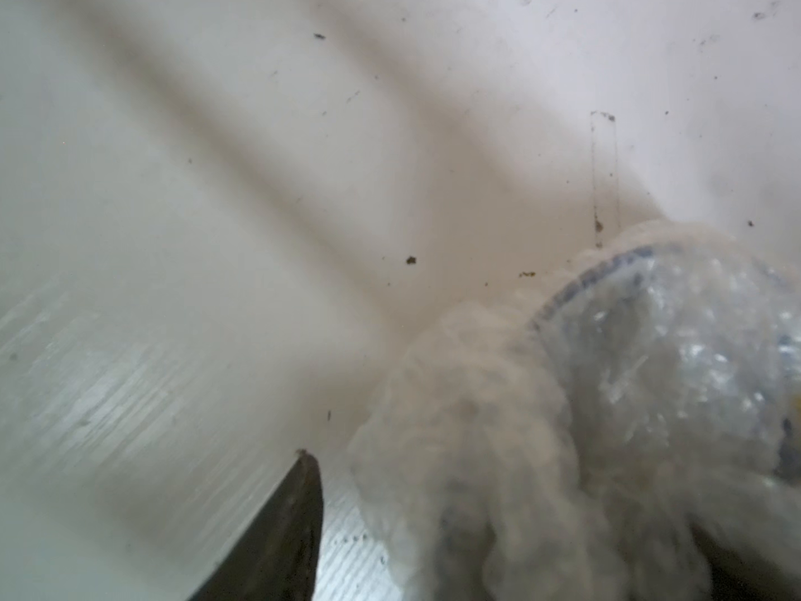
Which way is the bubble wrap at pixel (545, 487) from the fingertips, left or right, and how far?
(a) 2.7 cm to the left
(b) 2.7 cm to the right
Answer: b
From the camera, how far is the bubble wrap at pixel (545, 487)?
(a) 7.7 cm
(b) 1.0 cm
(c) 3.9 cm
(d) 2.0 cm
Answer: a
